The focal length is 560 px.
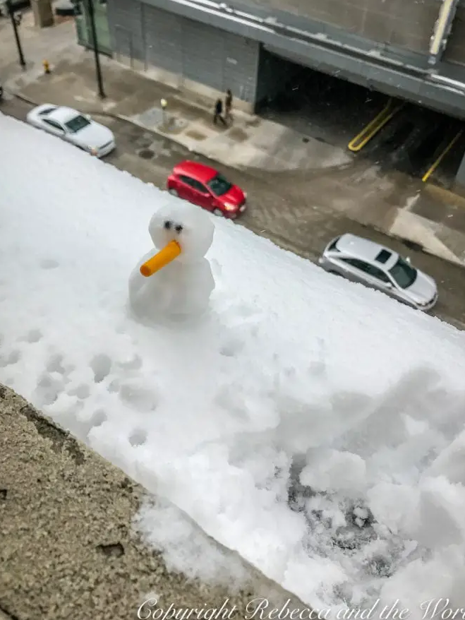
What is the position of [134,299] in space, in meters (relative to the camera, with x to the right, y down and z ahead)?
(-0.76, -0.09, 4.34)

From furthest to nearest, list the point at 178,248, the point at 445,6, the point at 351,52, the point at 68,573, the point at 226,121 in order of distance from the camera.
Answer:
the point at 226,121 > the point at 351,52 > the point at 445,6 > the point at 178,248 > the point at 68,573

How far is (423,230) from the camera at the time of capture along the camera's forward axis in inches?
567

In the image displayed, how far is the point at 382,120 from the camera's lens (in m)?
17.9

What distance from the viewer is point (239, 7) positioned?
50.8ft

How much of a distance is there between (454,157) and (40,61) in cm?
1442

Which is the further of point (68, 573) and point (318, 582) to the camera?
point (318, 582)

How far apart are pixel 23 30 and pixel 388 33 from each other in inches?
581

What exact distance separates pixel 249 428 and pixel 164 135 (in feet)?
47.7

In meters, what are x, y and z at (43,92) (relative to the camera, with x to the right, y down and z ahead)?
(-6.17, -7.11, 18.09)

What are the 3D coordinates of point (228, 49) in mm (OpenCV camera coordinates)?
(-127, -7920, 16777)

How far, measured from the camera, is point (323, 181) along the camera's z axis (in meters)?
15.5

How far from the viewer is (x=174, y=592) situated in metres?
2.47

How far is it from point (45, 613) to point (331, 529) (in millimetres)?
1742

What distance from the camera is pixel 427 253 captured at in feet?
45.5

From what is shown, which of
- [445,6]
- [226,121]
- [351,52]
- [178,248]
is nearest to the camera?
[178,248]

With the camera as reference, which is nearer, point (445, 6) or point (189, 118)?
point (445, 6)

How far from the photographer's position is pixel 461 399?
12.5 feet

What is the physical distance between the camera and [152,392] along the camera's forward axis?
150 inches

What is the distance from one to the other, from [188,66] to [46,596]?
18270 mm

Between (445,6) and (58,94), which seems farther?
(58,94)

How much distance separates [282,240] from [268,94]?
6.75 m

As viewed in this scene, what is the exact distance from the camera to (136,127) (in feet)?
55.7
